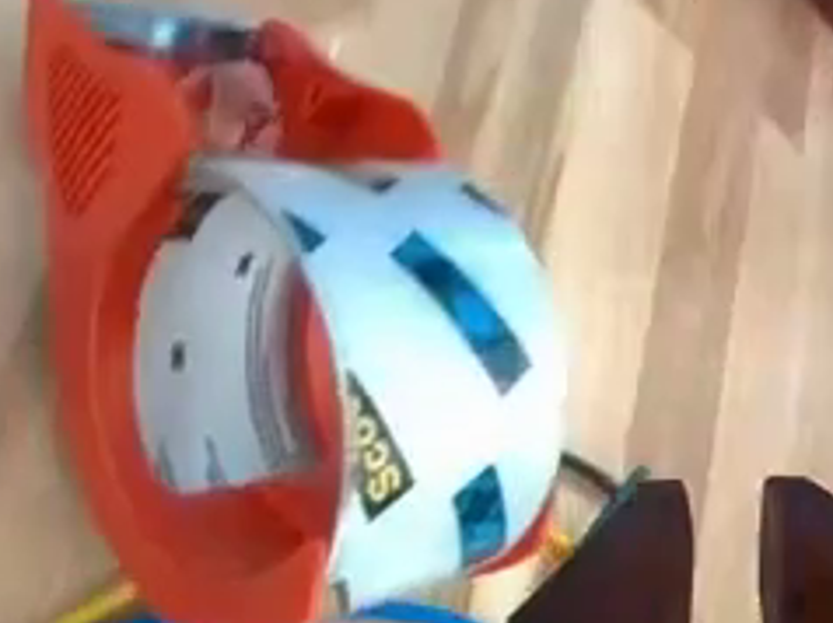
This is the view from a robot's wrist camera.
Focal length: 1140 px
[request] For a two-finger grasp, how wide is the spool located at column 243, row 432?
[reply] Maybe 9.3 cm.
